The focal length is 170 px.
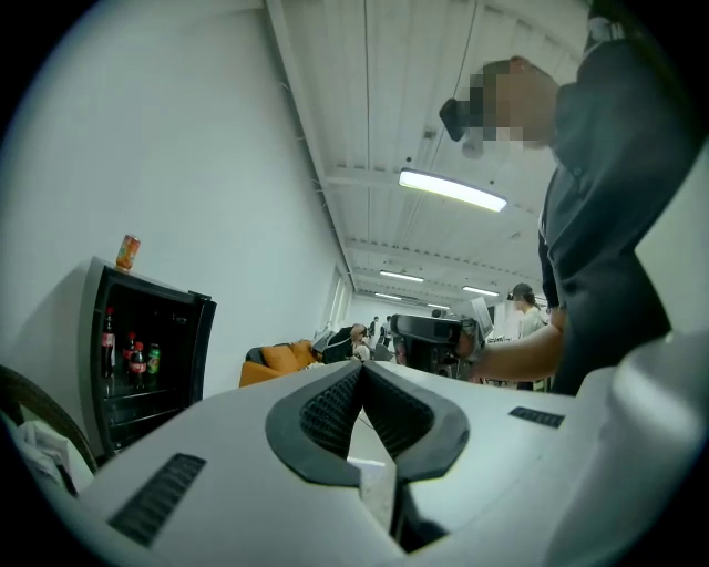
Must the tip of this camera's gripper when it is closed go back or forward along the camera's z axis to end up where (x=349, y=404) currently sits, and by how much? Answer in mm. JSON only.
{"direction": "back", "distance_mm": 21}

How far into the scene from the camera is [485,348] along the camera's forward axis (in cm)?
22.1

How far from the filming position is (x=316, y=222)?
2331mm

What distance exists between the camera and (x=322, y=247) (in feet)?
9.15

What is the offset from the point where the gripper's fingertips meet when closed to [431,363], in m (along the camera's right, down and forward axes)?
(0.103, 0.070, 0.114)

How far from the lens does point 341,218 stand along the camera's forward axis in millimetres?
2977

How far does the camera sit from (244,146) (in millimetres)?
820

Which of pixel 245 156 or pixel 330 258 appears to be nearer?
pixel 245 156

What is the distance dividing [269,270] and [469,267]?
151.33 inches

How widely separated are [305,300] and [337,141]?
2.15 m

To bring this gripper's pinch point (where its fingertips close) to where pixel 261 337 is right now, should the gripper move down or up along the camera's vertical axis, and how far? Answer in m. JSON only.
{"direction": "down", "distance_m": 0.507}

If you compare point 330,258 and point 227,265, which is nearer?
point 227,265

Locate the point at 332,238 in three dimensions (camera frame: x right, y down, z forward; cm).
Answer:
(-49.2, -85.4, 323.2)

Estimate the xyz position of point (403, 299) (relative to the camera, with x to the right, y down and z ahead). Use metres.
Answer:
(1.383, 0.540, 4.901)

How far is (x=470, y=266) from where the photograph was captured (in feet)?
11.00

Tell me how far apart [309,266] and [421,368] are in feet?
7.74

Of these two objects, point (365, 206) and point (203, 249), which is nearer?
point (203, 249)

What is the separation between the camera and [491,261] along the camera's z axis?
3.05m

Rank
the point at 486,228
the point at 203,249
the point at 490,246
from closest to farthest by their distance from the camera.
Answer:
the point at 203,249 < the point at 486,228 < the point at 490,246

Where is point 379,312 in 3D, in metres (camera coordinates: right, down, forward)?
(0.644, 0.929, 4.881)

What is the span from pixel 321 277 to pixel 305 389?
301.8 centimetres

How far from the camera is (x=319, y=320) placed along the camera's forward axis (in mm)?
3301

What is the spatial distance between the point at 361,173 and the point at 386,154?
38.3cm

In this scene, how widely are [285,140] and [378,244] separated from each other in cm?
271.1

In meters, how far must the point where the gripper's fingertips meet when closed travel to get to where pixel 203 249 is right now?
1.16

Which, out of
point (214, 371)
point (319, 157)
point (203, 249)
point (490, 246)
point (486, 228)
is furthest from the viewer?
point (490, 246)

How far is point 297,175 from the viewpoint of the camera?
5.189 feet
